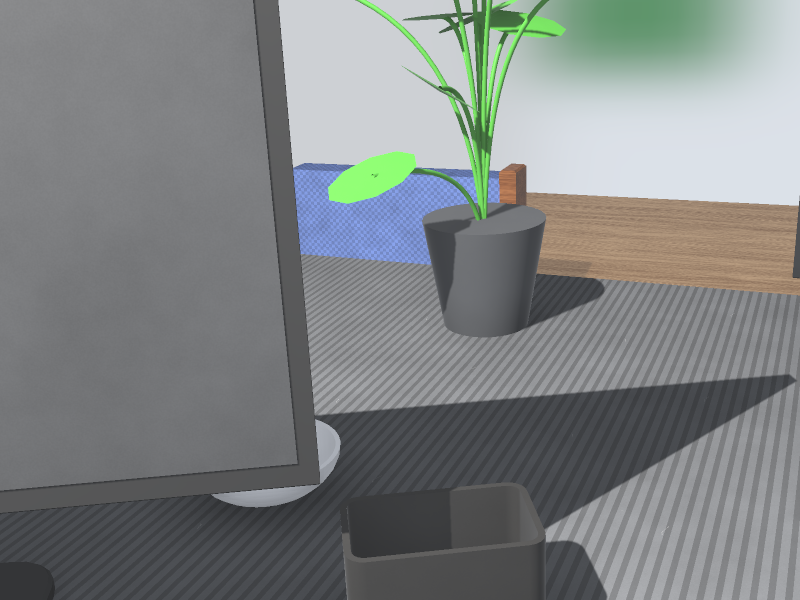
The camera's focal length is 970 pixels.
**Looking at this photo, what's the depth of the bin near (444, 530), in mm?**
491 millimetres

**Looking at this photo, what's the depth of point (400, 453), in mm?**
635 millimetres

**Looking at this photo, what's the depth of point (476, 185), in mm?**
808 millimetres

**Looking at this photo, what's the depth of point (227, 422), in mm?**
411 millimetres

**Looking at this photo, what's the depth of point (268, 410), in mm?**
411 millimetres

